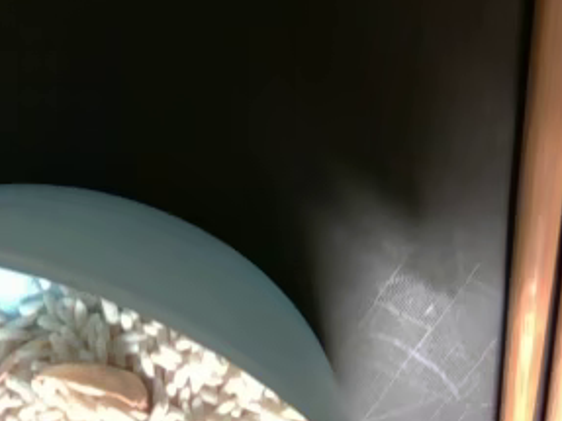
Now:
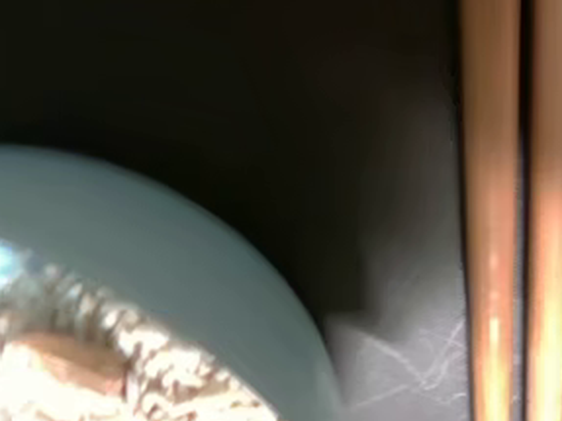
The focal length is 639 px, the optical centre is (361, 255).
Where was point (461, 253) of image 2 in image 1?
[503, 279]
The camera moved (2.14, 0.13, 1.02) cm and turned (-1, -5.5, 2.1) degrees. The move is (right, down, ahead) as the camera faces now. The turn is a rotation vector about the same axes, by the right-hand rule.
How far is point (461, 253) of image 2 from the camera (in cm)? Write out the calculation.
Same point in image 1: (503, 279)
Lens distortion: small
Corrected for the turn = (503, 279) rotated by (1, 5.5, -2.1) degrees = (569, 262)
Shift in x = 569 − 461 = 108 px
Pixels from centre = 569 − 361 = 208 px
Depth = (focal length × move right − pixels from centre × move ahead) / shift = (639 × 2.14 − 208 × 1.02) / 108 = (1367.46 − 212.16) / 108 = 1155.3 / 108 = 10.7 cm
